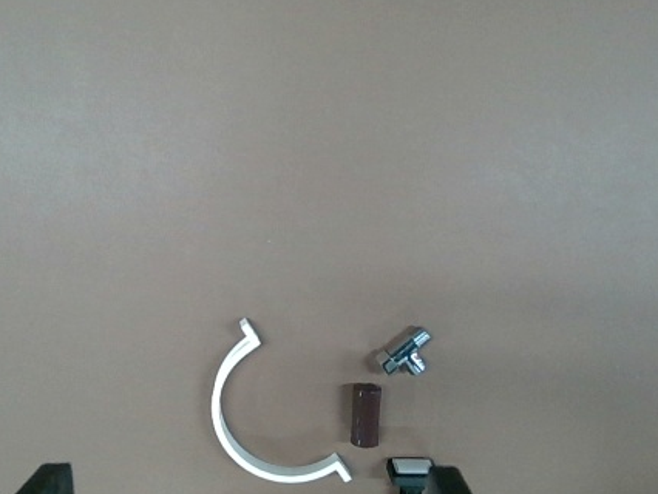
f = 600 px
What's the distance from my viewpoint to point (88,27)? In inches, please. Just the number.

22.5

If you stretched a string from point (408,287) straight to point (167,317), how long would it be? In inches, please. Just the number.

9.8

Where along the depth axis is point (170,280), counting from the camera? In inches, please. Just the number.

23.5

